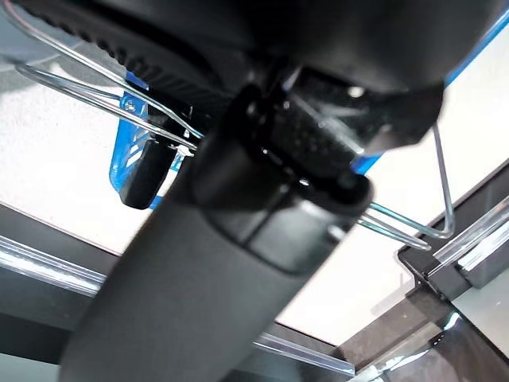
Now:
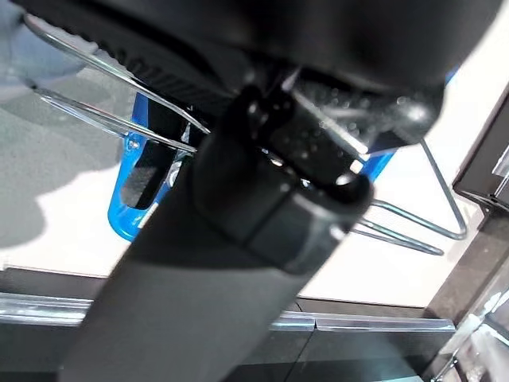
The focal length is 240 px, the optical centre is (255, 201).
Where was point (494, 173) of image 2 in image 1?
[434, 255]
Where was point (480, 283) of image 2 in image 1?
[390, 342]
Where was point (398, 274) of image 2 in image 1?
[325, 311]
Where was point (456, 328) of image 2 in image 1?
[355, 373]
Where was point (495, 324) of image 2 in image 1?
[389, 381]
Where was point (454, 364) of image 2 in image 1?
out of view
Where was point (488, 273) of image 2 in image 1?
[399, 336]
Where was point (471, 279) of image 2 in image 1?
[383, 336]
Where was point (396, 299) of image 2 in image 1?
[315, 332]
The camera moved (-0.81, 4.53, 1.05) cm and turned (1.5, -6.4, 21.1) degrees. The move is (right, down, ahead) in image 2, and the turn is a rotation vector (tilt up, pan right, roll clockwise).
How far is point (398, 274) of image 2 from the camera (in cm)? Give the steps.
In image 1: (325, 311)
Lens distortion: small
Corrected for the turn = (325, 311) rotated by (-1.5, 6.4, -21.1) degrees = (395, 284)
Parallax in y = 284 − 274 = 10 px
Pixels from centre = 284 − 201 = 83 px
Depth = (focal length × move down − pixels from centre × move ahead) ÷ parallax = (240 × 4.53 − 83 × 1.05) ÷ 10 = (1087.2 − 87.15) ÷ 10 = 1000.05 ÷ 10 = 100.0 cm
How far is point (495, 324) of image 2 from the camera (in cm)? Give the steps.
In image 1: (389, 381)
Lens distortion: too large to triangulate
Depth by eye ≈ 104.2 cm
